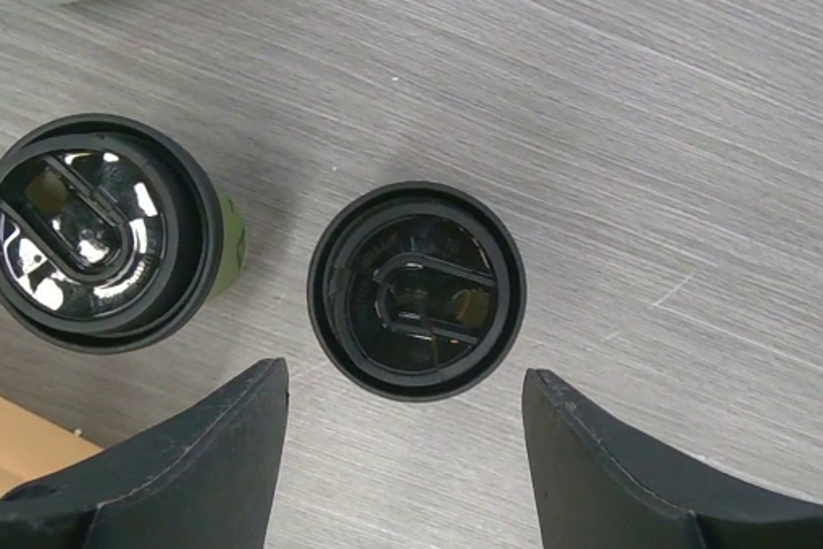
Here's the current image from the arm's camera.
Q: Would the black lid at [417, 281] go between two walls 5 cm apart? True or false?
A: false
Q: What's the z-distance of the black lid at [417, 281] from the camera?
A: 24.9 cm
